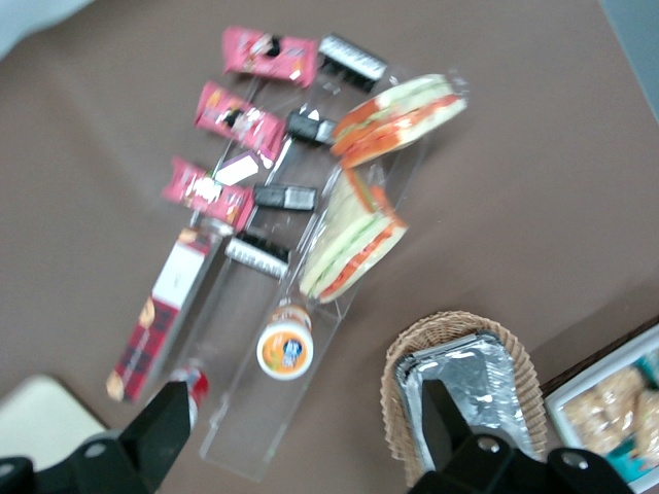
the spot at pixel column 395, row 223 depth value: 14.0 inches
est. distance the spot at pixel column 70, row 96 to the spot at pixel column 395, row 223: 20.6 inches
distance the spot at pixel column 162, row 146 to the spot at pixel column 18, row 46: 9.4 inches
